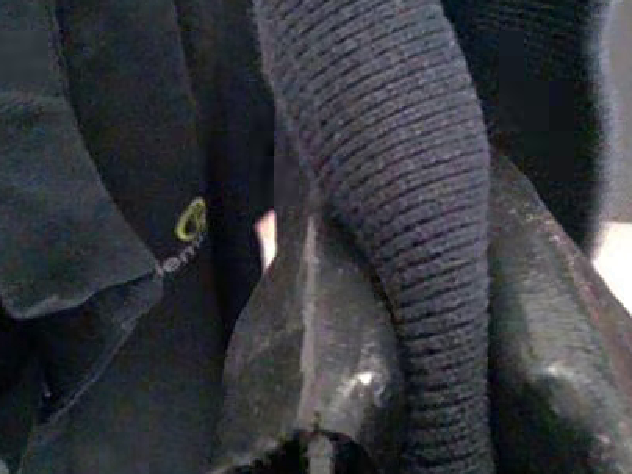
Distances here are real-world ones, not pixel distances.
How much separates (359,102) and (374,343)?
2.2cm

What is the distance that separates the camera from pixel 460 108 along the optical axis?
58 mm

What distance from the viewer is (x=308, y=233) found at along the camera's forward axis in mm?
65

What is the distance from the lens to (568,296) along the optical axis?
0.196 ft

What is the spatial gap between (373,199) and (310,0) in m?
0.020

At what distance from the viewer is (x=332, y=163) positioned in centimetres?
6.0

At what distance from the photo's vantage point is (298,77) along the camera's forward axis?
61 millimetres

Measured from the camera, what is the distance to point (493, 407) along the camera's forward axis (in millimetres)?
60

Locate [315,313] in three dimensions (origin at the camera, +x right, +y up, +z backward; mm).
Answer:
(0, -7, -56)

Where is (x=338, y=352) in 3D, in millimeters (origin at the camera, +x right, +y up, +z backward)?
(2, -10, -54)

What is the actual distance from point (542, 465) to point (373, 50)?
40 mm

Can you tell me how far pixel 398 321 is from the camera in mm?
59

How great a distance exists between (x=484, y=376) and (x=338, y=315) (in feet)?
0.049

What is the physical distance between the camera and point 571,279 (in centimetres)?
6.2

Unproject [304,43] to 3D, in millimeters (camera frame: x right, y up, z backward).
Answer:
(-1, 19, -60)

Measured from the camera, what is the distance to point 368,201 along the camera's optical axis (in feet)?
0.192

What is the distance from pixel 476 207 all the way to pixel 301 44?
0.023 m
